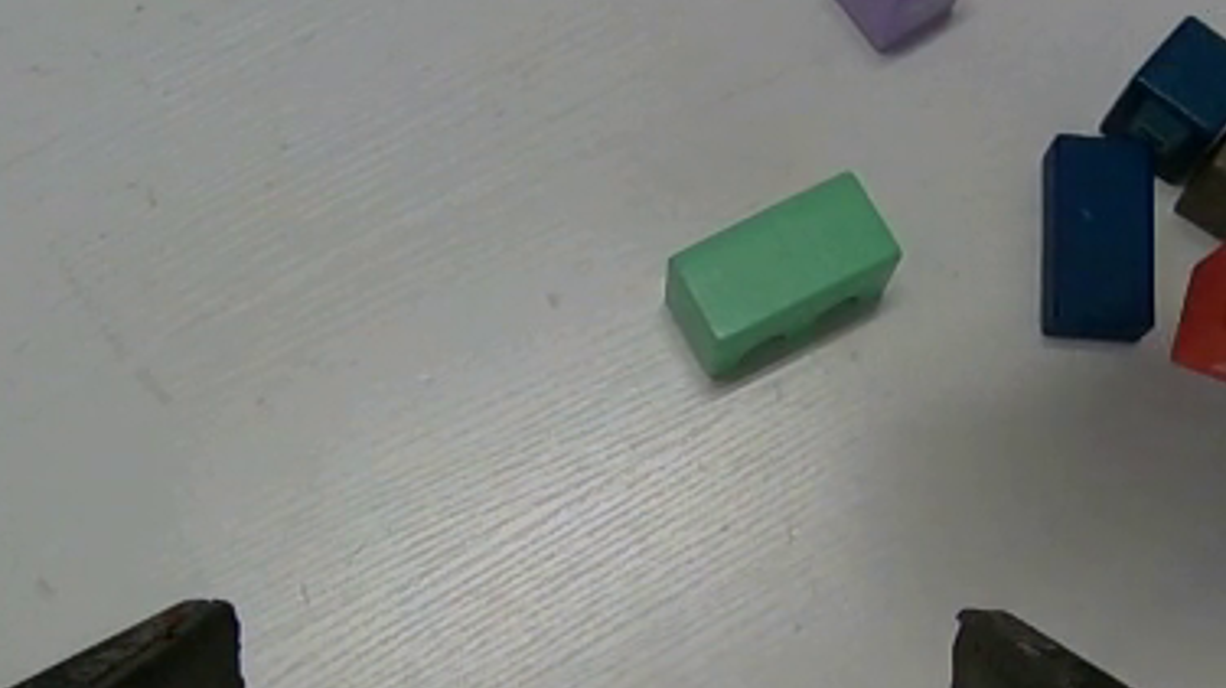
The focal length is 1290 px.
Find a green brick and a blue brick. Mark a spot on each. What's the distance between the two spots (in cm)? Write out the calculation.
Green brick: pixel (784, 275), depth ≈ 35.2 cm
Blue brick: pixel (1097, 177), depth ≈ 37.7 cm
Difference across the image ≈ 10.1 cm
Depth difference = 37.7 − 35.2 = 2.5 cm
Total distance = √(difference across the image² + depth difference²) = √(10.1² + 2.5²) = 10.4 cm
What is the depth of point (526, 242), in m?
0.39
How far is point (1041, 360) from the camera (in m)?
0.38
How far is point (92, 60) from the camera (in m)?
0.40
